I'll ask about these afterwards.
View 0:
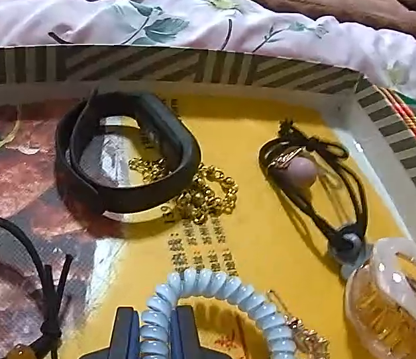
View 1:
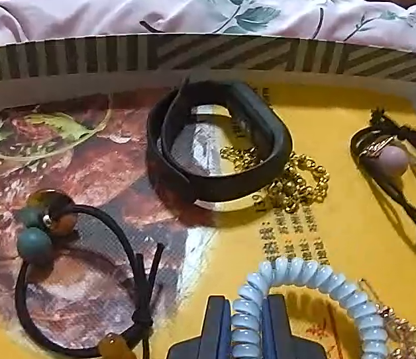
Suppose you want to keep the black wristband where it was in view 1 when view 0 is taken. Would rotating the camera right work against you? Yes.
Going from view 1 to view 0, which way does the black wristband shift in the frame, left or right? Left.
